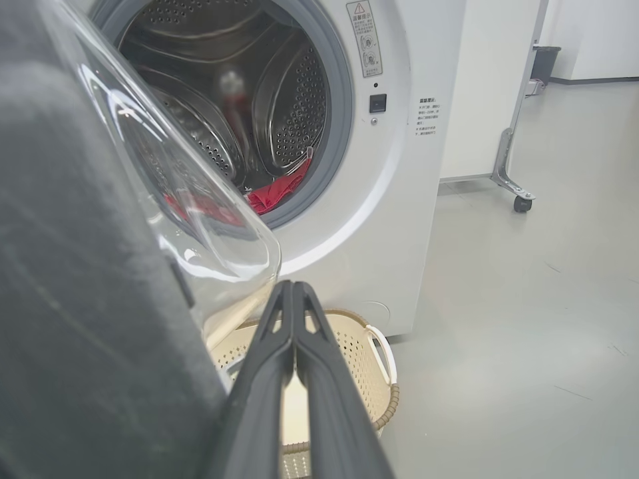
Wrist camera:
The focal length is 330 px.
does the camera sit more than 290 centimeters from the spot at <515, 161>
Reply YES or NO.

NO

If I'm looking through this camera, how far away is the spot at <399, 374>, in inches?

It's 23.6 inches away.

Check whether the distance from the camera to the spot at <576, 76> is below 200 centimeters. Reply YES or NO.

NO

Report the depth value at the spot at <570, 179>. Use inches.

Around 50.2 inches.

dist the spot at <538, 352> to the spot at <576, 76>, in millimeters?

I'd say 2861 millimeters.

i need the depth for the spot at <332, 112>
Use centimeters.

It's 41.7 centimeters away.

